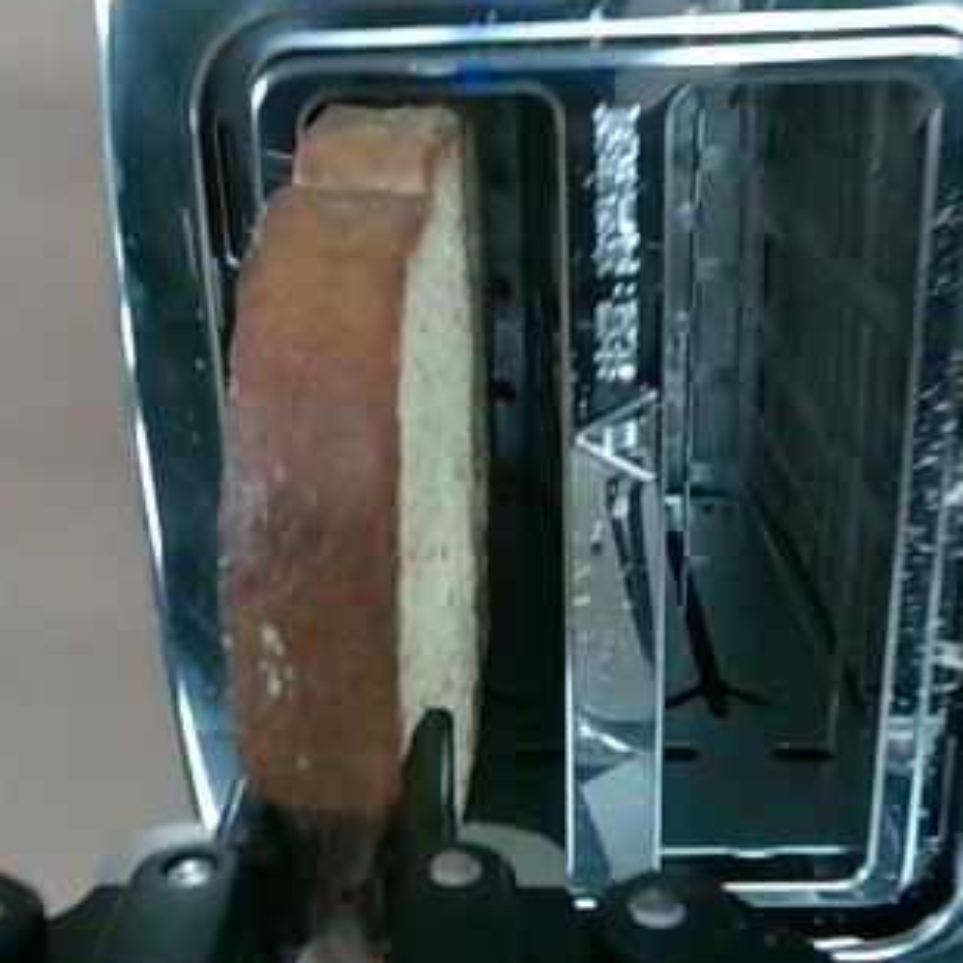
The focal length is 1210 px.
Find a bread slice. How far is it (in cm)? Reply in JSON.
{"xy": [349, 579], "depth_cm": 12.1}
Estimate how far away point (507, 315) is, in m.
0.193
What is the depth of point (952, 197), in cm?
16.8
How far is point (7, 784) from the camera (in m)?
0.435
